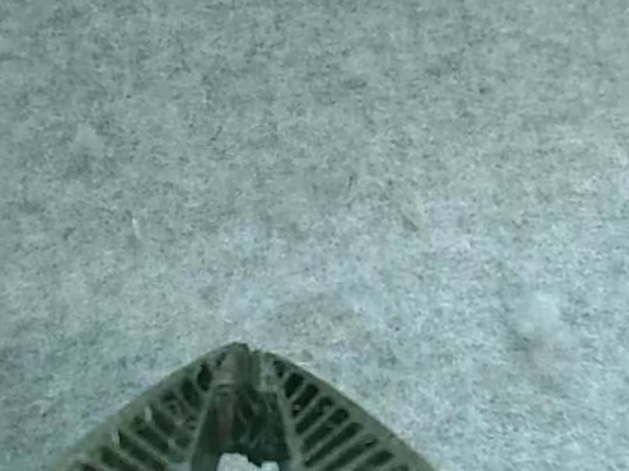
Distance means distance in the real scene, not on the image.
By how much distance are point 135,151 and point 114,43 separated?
4.7 centimetres

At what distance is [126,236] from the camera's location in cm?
20.8

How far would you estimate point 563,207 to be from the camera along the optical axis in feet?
0.707

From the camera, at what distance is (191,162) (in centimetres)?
21.9

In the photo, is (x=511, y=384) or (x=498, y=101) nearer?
(x=511, y=384)

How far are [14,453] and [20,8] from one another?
0.518ft

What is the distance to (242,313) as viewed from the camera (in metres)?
0.198

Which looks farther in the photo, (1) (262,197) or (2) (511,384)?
(1) (262,197)

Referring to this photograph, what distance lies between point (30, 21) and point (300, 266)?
13.6 centimetres

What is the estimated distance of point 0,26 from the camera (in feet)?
0.794

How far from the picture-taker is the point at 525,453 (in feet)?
0.599

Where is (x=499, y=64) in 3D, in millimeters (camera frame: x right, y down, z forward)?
(64, -59, 239)

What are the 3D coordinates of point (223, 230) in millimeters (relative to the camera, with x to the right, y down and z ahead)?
(-28, -2, 209)

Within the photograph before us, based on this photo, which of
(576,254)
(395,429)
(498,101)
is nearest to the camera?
(395,429)

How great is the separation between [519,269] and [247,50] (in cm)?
11.8

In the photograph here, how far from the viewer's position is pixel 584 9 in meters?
0.250

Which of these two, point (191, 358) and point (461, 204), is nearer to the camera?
point (191, 358)

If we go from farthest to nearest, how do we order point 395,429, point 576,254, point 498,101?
1. point 498,101
2. point 576,254
3. point 395,429

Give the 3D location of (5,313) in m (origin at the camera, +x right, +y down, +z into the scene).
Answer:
(-0.090, 0.023, 0.197)

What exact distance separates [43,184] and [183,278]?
0.187 feet

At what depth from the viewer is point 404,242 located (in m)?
0.209

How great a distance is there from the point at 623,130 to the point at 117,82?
0.170 meters

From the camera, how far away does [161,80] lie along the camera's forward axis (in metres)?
0.233
